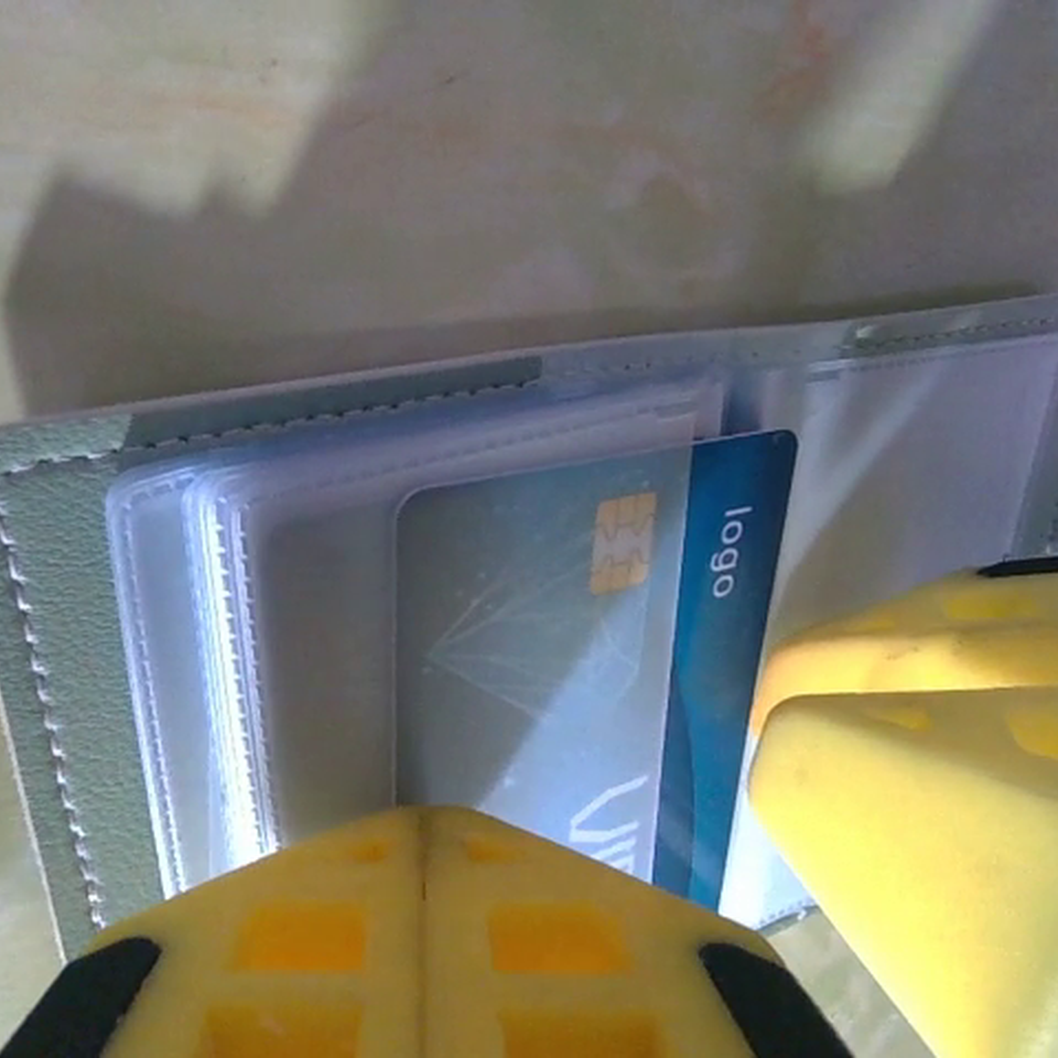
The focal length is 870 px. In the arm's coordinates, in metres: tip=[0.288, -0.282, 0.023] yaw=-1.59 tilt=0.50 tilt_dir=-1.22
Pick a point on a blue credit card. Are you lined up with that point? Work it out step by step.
Blue credit card: pixel (739, 490)
Spot straight below the gripper: (424, 799)
Error right in the image ≈ 0.040 m
Error up in the image ≈ 0.031 m
Image right, in the arm's axes = (cos(yaw), sin(yaw)) = (cos(-1.59), sin(-1.59)) = (-0.019, -1.000)
Image up, in the arm's axes = (-sin(yaw), cos(yaw)) = (1.000, -0.019)
Move = error right · image right + error up · image up = 0.040 · (-0.019, -1.000) + 0.031 · (1.000, -0.019) = (0.030, -0.041) m
Goal = tip + move = (0.288, -0.282) + (0.030, -0.041) = (0.318, -0.323) m
Length of the move = √(0.030² + (-0.041)²) = 0.051 m
Lined up (within 0.02 m)? 0.051 ≥ 0.02, so no
